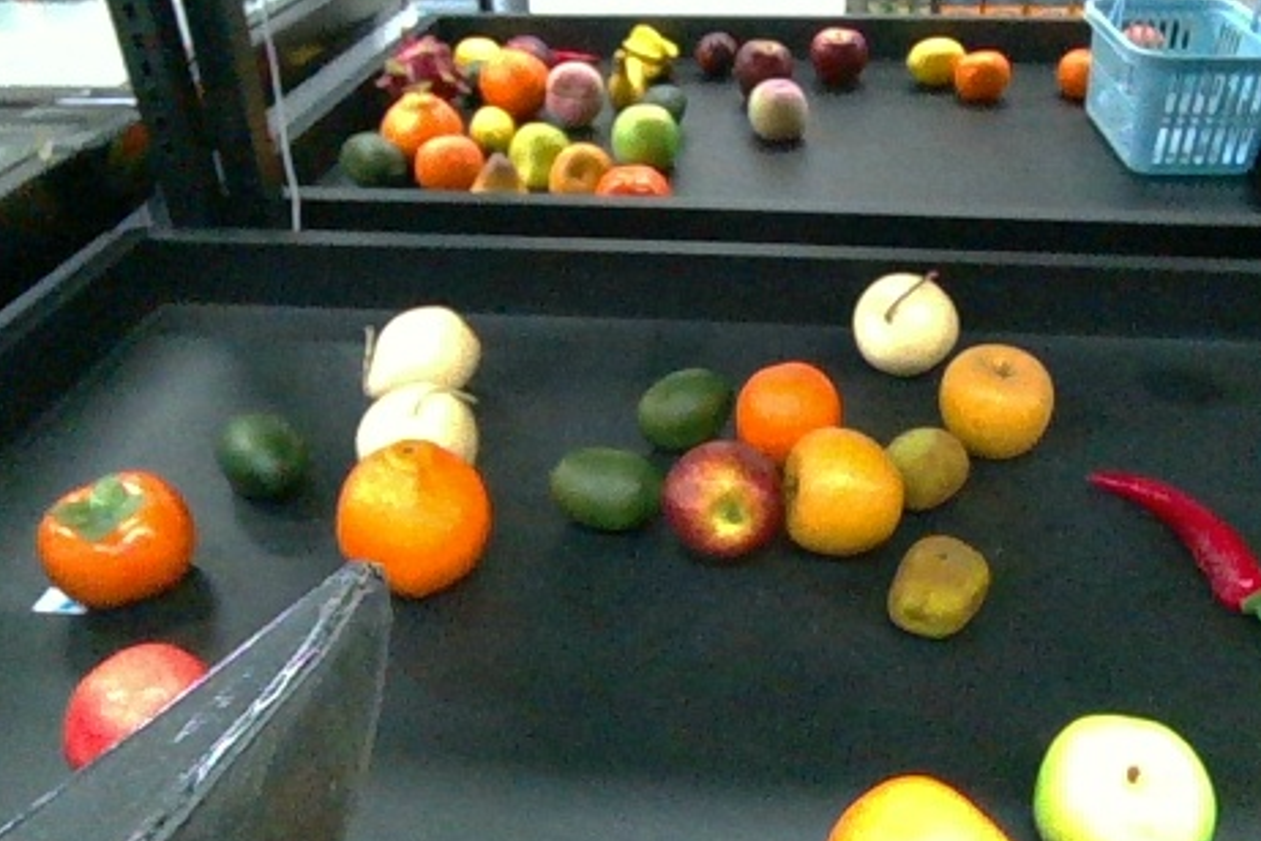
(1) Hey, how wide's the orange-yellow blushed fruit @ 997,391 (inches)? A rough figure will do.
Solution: 3 inches
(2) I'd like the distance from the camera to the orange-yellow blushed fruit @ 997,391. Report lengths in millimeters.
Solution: 845 millimeters
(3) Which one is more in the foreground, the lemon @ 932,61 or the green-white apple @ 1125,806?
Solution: the green-white apple
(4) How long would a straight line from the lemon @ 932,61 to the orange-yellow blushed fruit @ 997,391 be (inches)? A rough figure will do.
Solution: 52 inches
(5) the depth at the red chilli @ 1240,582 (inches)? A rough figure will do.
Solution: 28 inches
